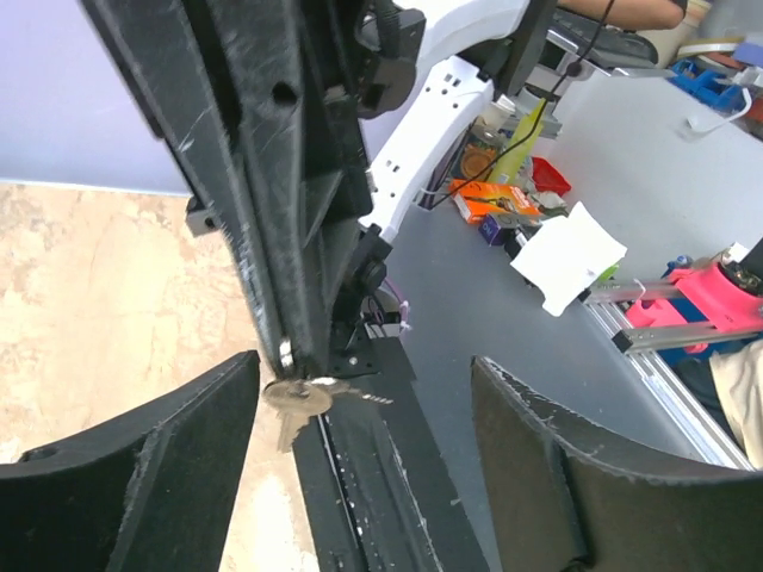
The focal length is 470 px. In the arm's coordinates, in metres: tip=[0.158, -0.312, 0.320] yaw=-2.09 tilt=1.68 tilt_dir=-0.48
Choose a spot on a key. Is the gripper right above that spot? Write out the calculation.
Key: pixel (298, 402)
Going straight down, the gripper lands: below the picture
Error right in the picture ≈ -0.018 m
Error up in the picture ≈ -0.015 m, ignoring height (the point only appears above the landing spot because of the viewpoint)
Picture right, in the arm's axes = (cos(yaw), sin(yaw)) = (cos(-2.09), sin(-2.09)) = (-0.496, -0.868)
Picture up, in the arm's axes = (-sin(yaw), cos(yaw)) = (0.868, -0.496)
Move = error right · picture right + error up · picture up = -0.018 · (-0.496, -0.868) + (-0.015) · (0.868, -0.496) = (-0.004, 0.023) m
Target = tip + move = (0.158, -0.312) + (-0.004, 0.023) = (0.154, -0.289) m
Distance to move = √((-0.004)² + 0.023²) = 0.023 m
Lined up (within 0.02 m)? 0.023 ≥ 0.02, so no
